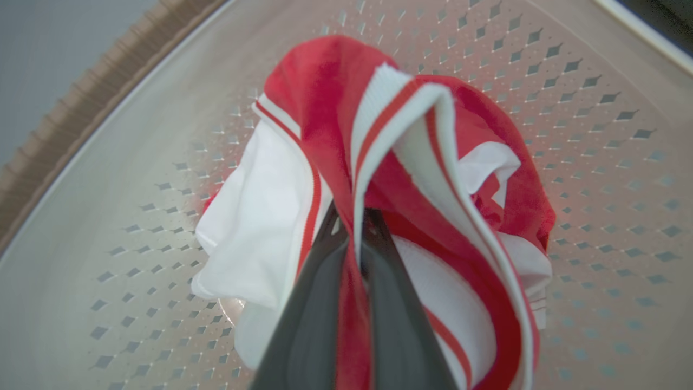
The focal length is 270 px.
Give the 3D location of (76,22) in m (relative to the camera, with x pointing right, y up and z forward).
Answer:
(-0.262, 0.161, 0.237)

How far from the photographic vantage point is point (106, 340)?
0.377 feet

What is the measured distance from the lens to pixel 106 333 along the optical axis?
0.115m

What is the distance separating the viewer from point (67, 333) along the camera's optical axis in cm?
9.9

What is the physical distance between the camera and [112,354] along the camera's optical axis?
115mm

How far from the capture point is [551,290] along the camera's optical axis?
16.7 centimetres

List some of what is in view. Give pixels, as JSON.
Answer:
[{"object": "clothing", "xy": [411, 162]}, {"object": "perforated laundry basket", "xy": [135, 135]}]

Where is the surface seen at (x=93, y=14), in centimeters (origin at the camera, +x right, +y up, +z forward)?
(-24.5, 16.8, 23.9)

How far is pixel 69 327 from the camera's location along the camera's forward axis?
0.330ft

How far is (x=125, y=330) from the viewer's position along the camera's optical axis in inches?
4.89

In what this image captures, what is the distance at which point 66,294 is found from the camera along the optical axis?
99mm
